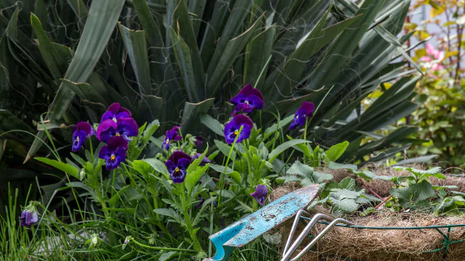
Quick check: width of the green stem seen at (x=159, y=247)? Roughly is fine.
3 millimetres
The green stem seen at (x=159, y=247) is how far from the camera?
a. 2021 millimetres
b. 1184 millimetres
b
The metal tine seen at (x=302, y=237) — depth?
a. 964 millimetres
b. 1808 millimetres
a
